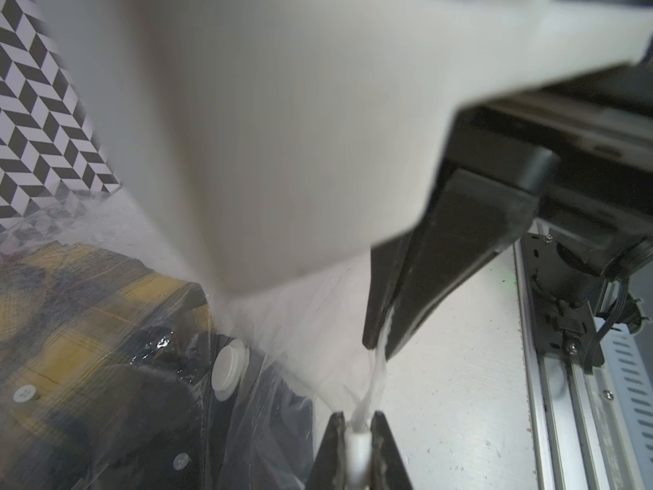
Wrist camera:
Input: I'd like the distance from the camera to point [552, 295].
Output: 12.8 in.
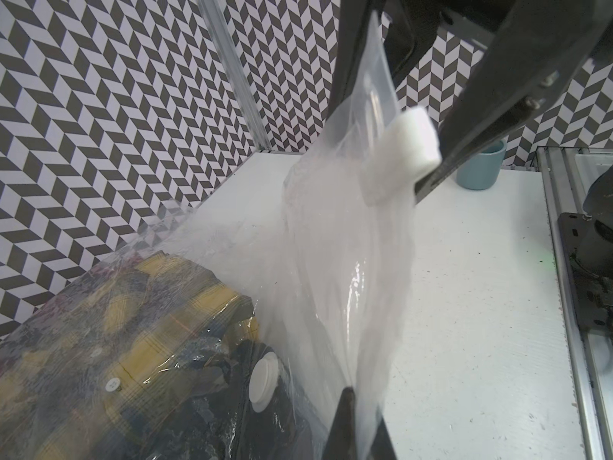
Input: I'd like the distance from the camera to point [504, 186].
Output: 17.2 in.
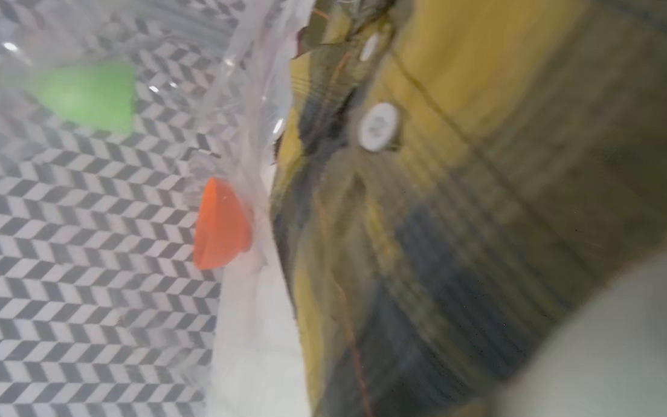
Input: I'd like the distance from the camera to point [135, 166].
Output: 22.9 in.
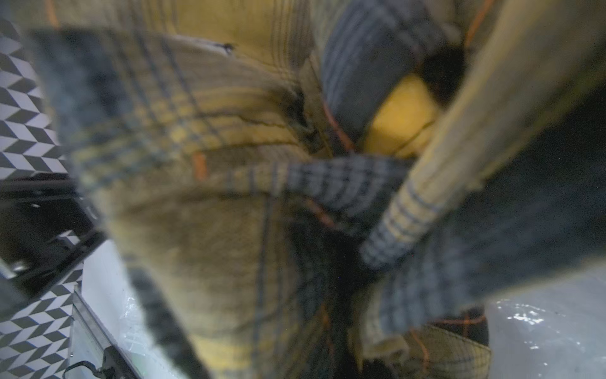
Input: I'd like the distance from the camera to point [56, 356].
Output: 14.6 in.
